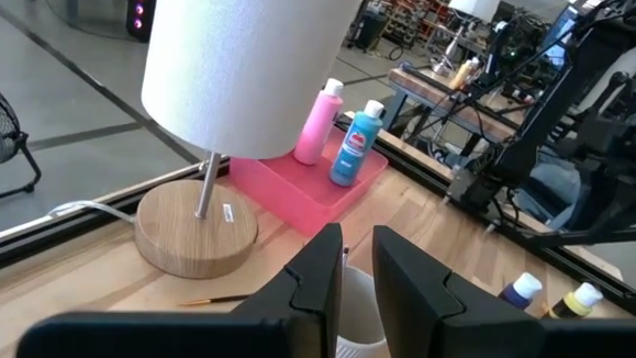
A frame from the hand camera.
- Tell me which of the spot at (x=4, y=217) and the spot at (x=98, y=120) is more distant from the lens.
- The spot at (x=98, y=120).
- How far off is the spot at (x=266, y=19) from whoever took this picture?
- 25 centimeters.
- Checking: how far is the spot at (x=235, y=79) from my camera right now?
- 27 centimeters.
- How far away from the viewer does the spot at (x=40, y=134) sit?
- 187 centimeters.
